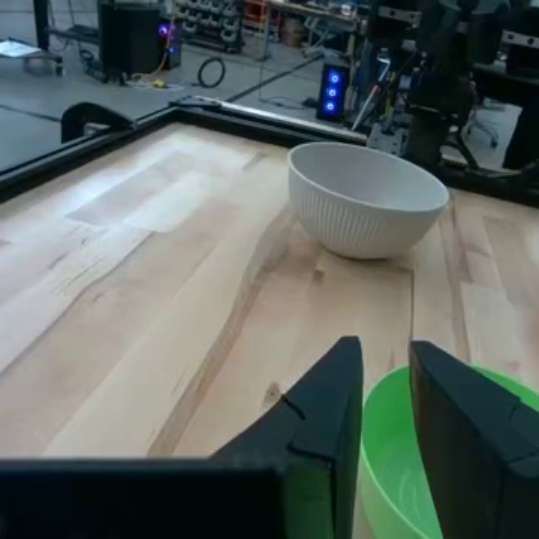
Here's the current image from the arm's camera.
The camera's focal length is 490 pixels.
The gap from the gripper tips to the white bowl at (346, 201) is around 28 centimetres.
